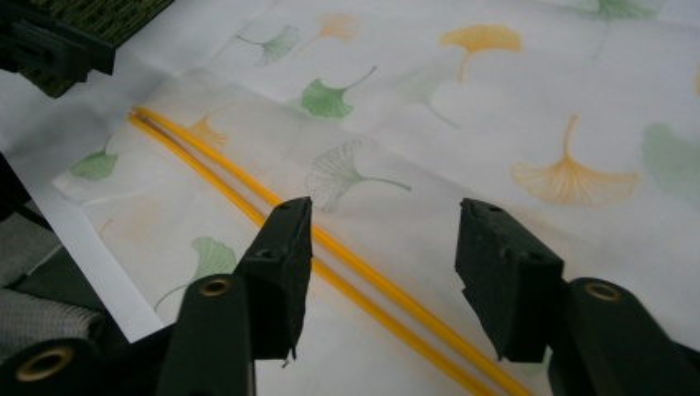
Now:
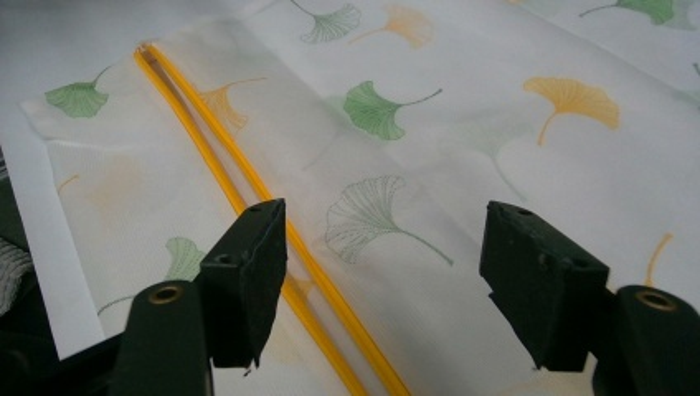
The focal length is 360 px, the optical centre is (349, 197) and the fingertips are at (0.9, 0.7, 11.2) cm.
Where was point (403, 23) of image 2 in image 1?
[334, 26]
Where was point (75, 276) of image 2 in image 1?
[130, 291]
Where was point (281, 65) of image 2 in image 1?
[244, 89]
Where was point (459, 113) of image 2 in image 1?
[393, 79]
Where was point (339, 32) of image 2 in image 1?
[284, 50]
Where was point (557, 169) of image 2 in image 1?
[479, 96]
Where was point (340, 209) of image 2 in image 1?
[315, 176]
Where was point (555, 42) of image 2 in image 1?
[457, 0]
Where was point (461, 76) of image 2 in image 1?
[388, 51]
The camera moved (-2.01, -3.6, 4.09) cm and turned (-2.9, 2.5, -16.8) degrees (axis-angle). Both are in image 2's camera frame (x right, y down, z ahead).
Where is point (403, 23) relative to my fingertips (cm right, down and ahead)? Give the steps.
Same point in image 1: (334, 26)
Lens distortion: small
Without the rotation = (334, 26) rotated by (2.9, -2.5, 16.8) degrees = (372, 4)
Shift in x = 372 - 403 = -31 px
Pixels from centre = 372 - 349 = 23 px
Depth = (focal length · move right - pixels from centre · move ahead) / shift = (360 · (-2.01) - 23 · 4.09) / (-31) = (-723.6 - 94.07) / (-31) = -817.67 / (-31) = 26.4 cm
Right of the camera = (x - centre x) · depth / focal length = (403 - 349) · 26.4 / 360 = 4.0 cm
Down from the camera = (y - centre y) · depth / focal length = (23 - 197) · 26.4 / 360 = -12.8 cm
Offset = (right, down, depth) - fingertips = (4.0, -12.8, 26.4) - (0.9, 0.7, 11.2) = (3.1, -13.5, 15.2) cm
Between the fingers? no
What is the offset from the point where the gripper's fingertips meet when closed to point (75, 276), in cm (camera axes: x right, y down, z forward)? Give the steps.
Same point in image 1: (130, 291)
Lens distortion: small
Without the rotation = (130, 291) rotated by (2.9, -2.5, 16.8) degrees = (94, 204)
Shift in y = 204 - 276 = -72 px
Pixels from centre = 204 - 197 = 7 px
Depth = (focal length · move down - pixels from centre · move ahead) / shift = (360 · (-3.6) - 7 · 4.09) / (-72) = (-1296 - 28.63) / (-72) = -1324.63 / (-72) = 18.4 cm
Right of the camera ≈ -14.2 cm
Down from the camera ≈ 4.1 cm
Offset = (right, down, depth) - fingertips = (-14.2, 4.1, 18.4) - (0.9, 0.7, 11.2) = (-15.1, 3.4, 7.2) cm
Between the fingers? no
